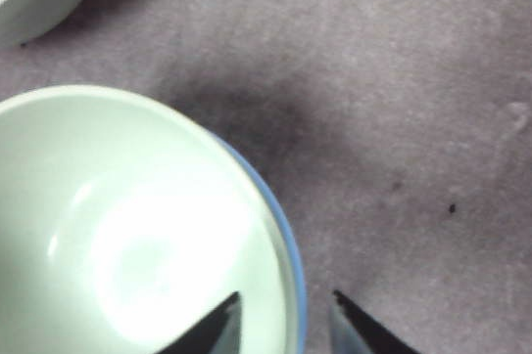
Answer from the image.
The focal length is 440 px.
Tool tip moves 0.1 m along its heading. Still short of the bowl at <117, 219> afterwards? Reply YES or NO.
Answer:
NO
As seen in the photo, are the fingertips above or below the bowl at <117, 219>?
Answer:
The fingertips appear below the bowl at <117, 219> in the photo.
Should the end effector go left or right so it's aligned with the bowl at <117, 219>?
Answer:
Left for the bowl at <117, 219>.
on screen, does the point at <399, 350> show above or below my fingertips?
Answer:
The point at <399, 350> appears below the fingertips in the image.
